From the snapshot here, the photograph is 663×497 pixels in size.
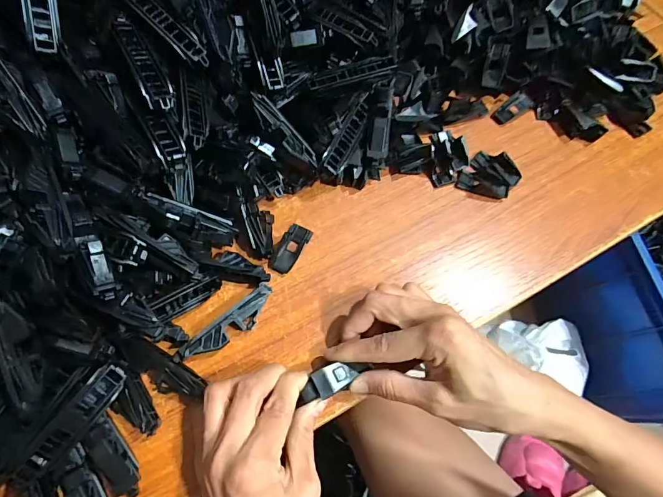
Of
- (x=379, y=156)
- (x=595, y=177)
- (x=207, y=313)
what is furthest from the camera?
(x=595, y=177)

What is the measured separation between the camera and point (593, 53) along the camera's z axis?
14.68 inches

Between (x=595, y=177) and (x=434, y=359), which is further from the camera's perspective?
(x=595, y=177)

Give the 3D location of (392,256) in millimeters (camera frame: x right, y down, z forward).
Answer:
(47, 7, 318)

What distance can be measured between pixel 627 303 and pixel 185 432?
0.753 m

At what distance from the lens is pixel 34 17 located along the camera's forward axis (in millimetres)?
232

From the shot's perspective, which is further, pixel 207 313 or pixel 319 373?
pixel 207 313

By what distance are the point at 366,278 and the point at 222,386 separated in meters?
0.133

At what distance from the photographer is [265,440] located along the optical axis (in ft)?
0.709

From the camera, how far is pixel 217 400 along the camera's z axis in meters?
0.230

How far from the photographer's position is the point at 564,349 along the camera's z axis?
2.667ft

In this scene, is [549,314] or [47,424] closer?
[47,424]

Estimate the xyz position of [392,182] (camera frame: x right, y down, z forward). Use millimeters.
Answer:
(50, -57, 345)

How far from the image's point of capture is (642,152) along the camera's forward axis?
38.4cm

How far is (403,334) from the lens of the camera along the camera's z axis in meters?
0.246

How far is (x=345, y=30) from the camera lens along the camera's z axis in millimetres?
306

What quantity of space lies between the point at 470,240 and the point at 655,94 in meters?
0.244

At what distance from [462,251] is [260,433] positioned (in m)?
0.209

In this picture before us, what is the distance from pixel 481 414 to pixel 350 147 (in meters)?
0.210

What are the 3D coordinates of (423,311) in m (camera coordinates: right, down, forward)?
(0.057, 0.040, 0.256)

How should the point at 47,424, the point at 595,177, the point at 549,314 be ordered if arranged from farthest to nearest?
1. the point at 549,314
2. the point at 595,177
3. the point at 47,424

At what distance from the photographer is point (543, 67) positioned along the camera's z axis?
1.235 ft

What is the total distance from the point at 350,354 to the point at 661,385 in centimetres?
69.0
